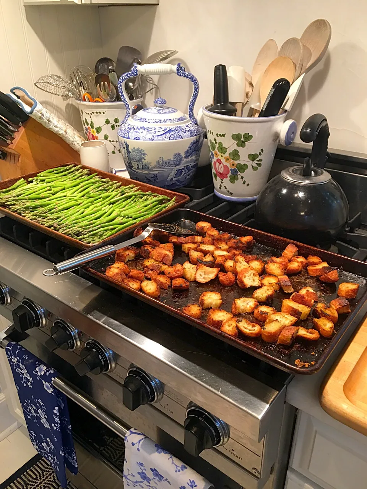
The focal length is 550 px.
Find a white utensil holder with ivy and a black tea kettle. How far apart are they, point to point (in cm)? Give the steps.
White utensil holder with ivy: pixel (244, 151), depth: about 113.5 cm
Black tea kettle: pixel (305, 195), depth: about 99.3 cm
Gap across the image: about 14.0 cm
Depth gap = 113.5 - 99.3 = 14.2 cm
Distance = sqrt(gap across the image^2 + depth gap^2) = sqrt(14.0^2 + 14.2^2) = 19.9 cm
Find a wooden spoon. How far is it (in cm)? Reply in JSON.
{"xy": [315, 43], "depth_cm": 112.2}
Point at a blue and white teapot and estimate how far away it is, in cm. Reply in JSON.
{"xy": [160, 135], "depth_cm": 118.1}
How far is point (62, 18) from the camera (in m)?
1.400
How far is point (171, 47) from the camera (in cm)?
138.6
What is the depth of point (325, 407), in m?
0.782
